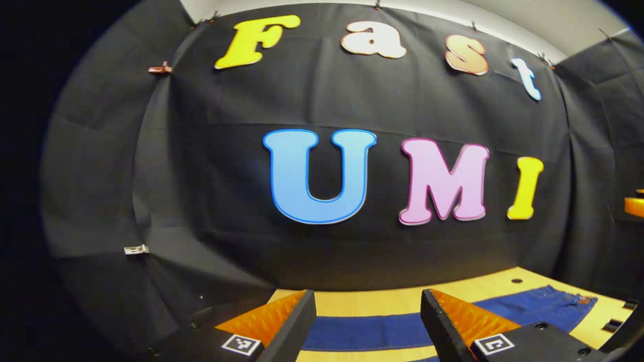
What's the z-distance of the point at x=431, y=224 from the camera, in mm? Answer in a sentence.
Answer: From the lens, the point at x=431, y=224 is about 657 mm away.
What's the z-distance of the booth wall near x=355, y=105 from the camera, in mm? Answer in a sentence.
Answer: From the lens, the booth wall near x=355, y=105 is about 675 mm away.
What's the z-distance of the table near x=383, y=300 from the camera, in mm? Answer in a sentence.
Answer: From the lens, the table near x=383, y=300 is about 645 mm away.
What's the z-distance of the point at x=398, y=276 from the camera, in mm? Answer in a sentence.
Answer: From the lens, the point at x=398, y=276 is about 683 mm away.
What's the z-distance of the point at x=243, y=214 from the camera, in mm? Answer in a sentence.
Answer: From the lens, the point at x=243, y=214 is about 688 mm away.
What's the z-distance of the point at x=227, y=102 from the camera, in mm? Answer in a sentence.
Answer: From the lens, the point at x=227, y=102 is about 698 mm away.
